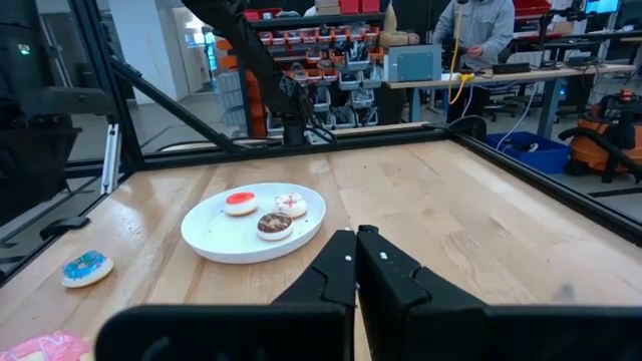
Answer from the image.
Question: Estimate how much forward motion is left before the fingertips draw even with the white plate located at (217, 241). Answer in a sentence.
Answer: Depth-wise, along the approach, the white plate located at (217, 241) lies in front of the fingers by 27.7 centimeters.

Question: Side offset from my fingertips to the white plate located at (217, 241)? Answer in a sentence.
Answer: With respect to the gripper tips, the lateral displacement of the white plate located at (217, 241) is 15.1 centimeters left.

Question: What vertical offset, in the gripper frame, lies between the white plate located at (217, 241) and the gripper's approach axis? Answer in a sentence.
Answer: The gripper-frame vertical offset from the gripper line to the white plate located at (217, 241) comes out to 16.8 centimeters down.

